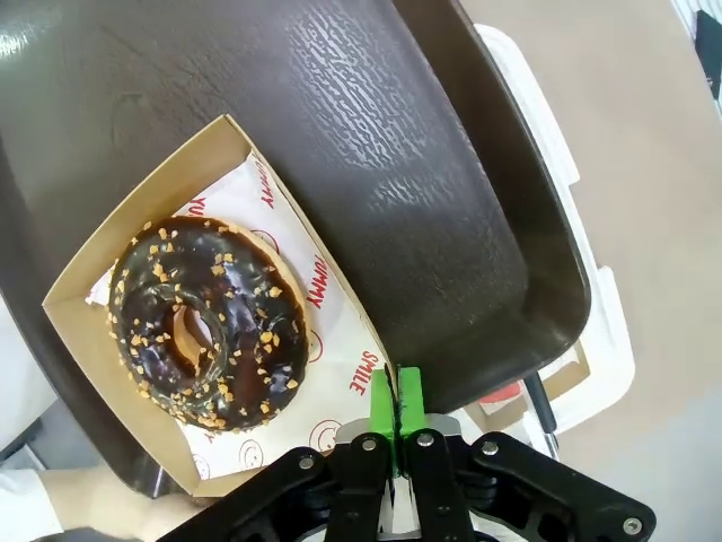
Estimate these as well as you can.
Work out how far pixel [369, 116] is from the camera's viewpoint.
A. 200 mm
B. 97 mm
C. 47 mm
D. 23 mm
A. 200 mm
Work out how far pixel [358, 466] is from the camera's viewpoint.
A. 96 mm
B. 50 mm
A. 96 mm
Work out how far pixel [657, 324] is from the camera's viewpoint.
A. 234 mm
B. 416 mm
B. 416 mm
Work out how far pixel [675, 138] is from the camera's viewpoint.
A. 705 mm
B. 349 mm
B. 349 mm
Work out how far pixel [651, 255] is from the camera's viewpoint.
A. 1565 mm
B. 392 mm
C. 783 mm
B. 392 mm
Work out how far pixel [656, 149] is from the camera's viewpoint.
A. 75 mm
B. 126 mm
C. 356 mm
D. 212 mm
C. 356 mm
